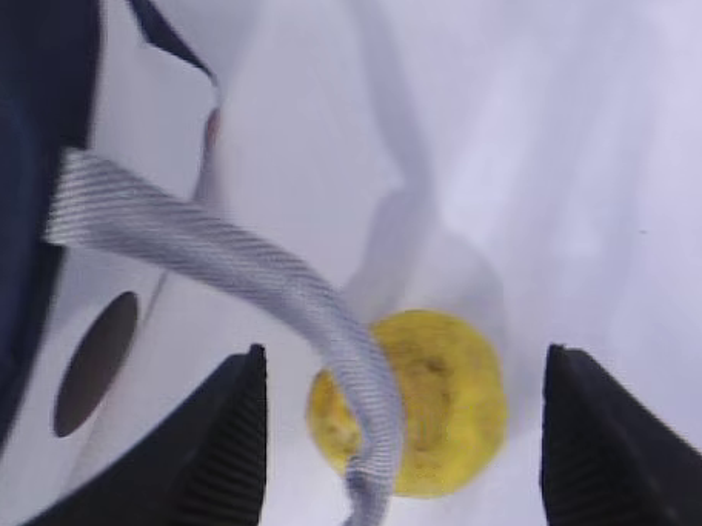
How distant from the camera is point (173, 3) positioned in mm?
336

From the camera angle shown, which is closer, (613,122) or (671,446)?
(671,446)

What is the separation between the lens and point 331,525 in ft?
1.038

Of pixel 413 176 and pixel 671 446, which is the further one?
pixel 413 176

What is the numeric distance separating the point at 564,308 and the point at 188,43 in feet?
0.647

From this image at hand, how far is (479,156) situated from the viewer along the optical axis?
31.7cm

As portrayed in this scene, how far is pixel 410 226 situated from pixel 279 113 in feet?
0.246

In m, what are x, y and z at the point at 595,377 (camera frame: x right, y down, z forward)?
(0.034, 0.016, 0.105)

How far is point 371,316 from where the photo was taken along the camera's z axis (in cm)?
32.0

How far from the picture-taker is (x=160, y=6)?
0.336m

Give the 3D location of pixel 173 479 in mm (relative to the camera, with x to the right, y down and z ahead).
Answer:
(-19, 23, 83)

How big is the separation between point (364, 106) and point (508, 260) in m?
0.090

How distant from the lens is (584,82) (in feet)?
1.025

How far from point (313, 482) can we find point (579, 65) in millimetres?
208

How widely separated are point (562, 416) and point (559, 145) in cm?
22.6

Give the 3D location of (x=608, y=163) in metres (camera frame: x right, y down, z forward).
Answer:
(0.108, -0.042, 0.310)

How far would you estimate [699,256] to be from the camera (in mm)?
304

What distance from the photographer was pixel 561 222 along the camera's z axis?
312 millimetres

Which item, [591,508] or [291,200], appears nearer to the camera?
[591,508]

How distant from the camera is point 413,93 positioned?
32.1cm

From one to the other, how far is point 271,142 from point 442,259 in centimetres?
8.9
